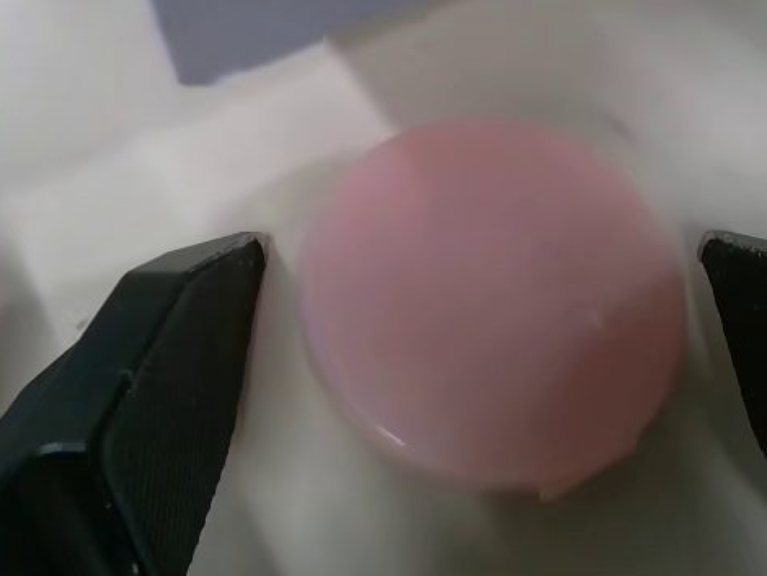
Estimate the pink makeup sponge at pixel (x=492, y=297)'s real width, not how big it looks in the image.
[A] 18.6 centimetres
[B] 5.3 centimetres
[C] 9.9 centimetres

[B]

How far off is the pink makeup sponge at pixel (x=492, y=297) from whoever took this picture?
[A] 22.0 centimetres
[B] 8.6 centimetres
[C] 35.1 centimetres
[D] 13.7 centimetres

[B]

